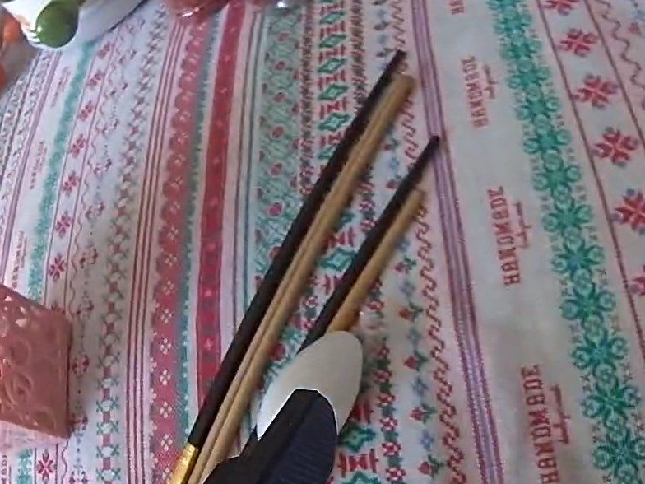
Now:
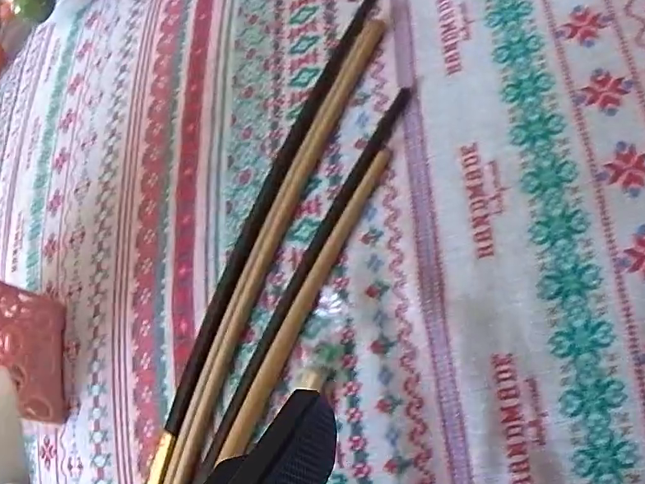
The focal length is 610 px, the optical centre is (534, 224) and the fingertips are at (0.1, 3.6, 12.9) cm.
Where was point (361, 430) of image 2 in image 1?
[395, 437]
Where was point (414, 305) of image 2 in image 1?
[446, 326]
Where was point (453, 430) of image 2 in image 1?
[485, 434]
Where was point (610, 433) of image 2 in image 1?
[627, 430]
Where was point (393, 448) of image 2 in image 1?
[427, 452]
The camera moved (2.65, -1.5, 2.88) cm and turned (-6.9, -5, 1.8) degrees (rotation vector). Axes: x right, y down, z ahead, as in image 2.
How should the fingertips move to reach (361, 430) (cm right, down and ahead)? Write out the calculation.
Match in image 1: (395, 437)
Lens distortion: noticeable, but triangulation still works here
With the camera's turn undone = (395, 437) rotated by (6.9, 5, -1.8) degrees = (459, 358)
Parallax in x = 459 - 361 = 98 px
Pixels from centre = 459 - 534 = -75 px
Depth = (focal length × move right - pixels from centre × move ahead) / parallax = (610 × 2.65 - (-75) × 2.88) / 98 = (1616.5 - (-216)) / 98 = 1832.5 / 98 = 18.7 cm
Right of the camera ≈ -5.7 cm
Down from the camera ≈ 6.8 cm
From the fingertips = (right, down, depth) - fingertips = (-5.7, 6.8, 18.7) - (0.1, 3.6, 12.9) = (-5.8, 3.2, 5.8) cm
Between the fingers? no
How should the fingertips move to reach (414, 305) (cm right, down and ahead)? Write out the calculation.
Match in image 1: (446, 326)
Lens distortion: small
With the camera's turn undone = (446, 326) rotated by (6.9, 5, -1.8) degrees = (503, 253)
Parallax in x = 503 - 414 = 89 px
Pixels from centre = 503 - 534 = -31 px
Depth = (focal length × move right - pixels from centre × move ahead) / parallax = (610 × 2.65 - (-31) × 2.88) / 89 = (1616.5 - (-89.28)) / 89 = 1705.78 / 89 = 19.2 cm
Right of the camera = (x - centre x) × depth / focal length = (414 - 534) × 19.2 / 610 = -3.8 cm
Down from the camera = (y - centre y) × depth / focal length = (305 - 224) × 19.2 / 610 = 2.5 cm
From the fingertips = (right, down, depth) - fingertips = (-3.8, 2.5, 19.2) - (0.1, 3.6, 12.9) = (-3.9, -1.1, 6.3) cm
Between the fingers? no
